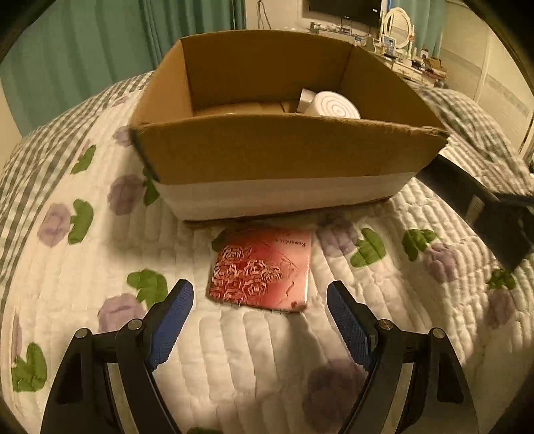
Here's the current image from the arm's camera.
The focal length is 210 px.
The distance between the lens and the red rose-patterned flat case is 0.147 m.
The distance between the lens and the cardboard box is 0.099 m.
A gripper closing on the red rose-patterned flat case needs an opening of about 0.069 m.
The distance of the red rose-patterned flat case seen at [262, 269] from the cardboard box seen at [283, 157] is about 0.082 m.
